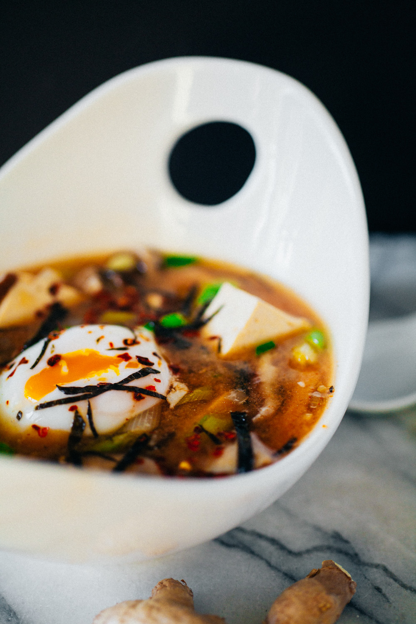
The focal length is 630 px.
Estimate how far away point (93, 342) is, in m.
0.213
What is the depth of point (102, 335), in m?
0.216
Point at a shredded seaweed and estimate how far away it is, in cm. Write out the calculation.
Location: (108, 385)
Edges: (61, 391), (159, 371)
Size in pixels = √((159 - 61)² + (391 - 371)²) = 100 px
True size ≈ 3.1 cm
Distance from the camera = focal length · true size / size in pixels = 630 · 3.1 / 100 = 19.5 cm
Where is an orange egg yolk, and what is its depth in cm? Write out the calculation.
Location: (72, 371)
Edges: (24, 387), (137, 362)
Size in pixels = √((137 - 24)² + (387 - 362)²) = 116 px
True size ≈ 3.7 cm
Distance from the camera = focal length · true size / size in pixels = 630 · 3.7 / 116 = 20.1 cm
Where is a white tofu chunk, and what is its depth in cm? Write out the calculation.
Location: (247, 320)
Edges: (204, 314), (309, 325)
Size in pixels = √((309 - 204)² + (325 - 314)²) = 106 px
True size ≈ 3.8 cm
Distance from the camera = focal length · true size / size in pixels = 630 · 3.8 / 106 = 22.6 cm
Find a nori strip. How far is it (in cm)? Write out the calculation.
Location: (101, 390)
Edges: (36, 405), (159, 372)
Size in pixels = √((159 - 36)² + (405 - 372)²) = 127 px
True size ≈ 4.0 cm
Distance from the camera = focal length · true size / size in pixels = 630 · 4.0 / 127 = 19.8 cm
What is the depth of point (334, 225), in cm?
23.1
